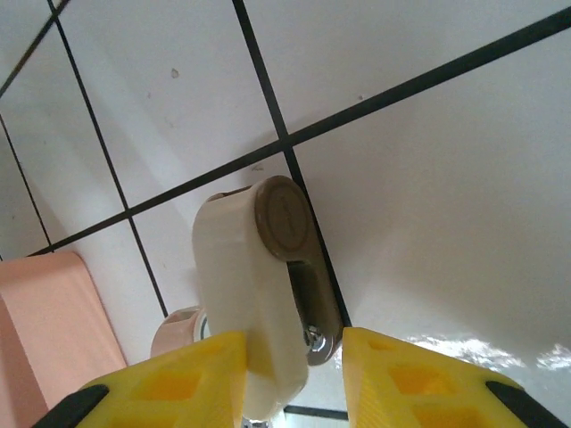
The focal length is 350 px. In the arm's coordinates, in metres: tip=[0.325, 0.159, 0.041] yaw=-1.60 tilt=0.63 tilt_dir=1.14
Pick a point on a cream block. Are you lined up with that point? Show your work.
Cream block: at (241, 267)
Where the gripper would land if lowered vertically: (293, 347)
Offset right in the picture ≈ -0.014 m
Offset up in the picture ≈ 0.021 m
Picture right, in the arm's axes = (cos(yaw), sin(yaw)) = (cos(-1.60), sin(-1.60)) = (-0.029, -1.000)
Picture up, in the arm's axes = (-sin(yaw), cos(yaw)) = (1.000, -0.029)
Move = offset right × picture right + offset up × picture up = -0.014 × (-0.029, -1.000) + 0.021 × (1.000, -0.029) = (0.021, 0.013) m
New position = tip + move = (0.325, 0.159) + (0.021, 0.013) = (0.346, 0.172) m
Distance to move = √(0.021² + 0.013²) = 0.025 m
Lined up (within 0.02 m)? 0.025 ≥ 0.02, so no
